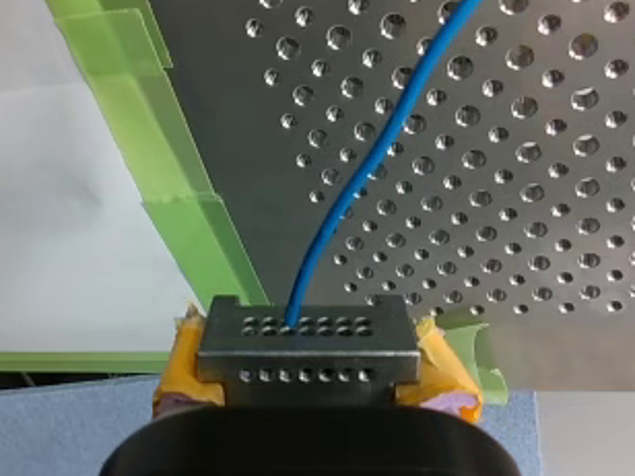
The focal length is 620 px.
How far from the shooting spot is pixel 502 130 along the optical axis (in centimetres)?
24.4

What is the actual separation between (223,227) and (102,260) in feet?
0.298

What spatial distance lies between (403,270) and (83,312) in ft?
0.716

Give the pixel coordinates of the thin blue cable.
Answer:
(372,153)

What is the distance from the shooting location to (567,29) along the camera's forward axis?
0.214 metres

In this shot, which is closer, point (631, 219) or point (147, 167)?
point (631, 219)

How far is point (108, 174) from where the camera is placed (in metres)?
0.306

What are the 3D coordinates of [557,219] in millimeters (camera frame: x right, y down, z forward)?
(101, -8, 267)

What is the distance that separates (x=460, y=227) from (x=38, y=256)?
0.251 metres

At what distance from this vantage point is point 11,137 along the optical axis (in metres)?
0.307

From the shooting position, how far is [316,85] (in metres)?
0.247

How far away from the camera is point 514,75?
228mm

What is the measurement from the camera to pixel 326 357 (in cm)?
10.7

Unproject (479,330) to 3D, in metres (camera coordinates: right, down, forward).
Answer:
(0.084, 0.048, 0.325)

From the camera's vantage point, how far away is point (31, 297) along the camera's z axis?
1.328 feet

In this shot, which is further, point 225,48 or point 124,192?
point 124,192

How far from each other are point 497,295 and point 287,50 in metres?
0.158

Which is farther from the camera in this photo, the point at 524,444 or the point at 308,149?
the point at 524,444
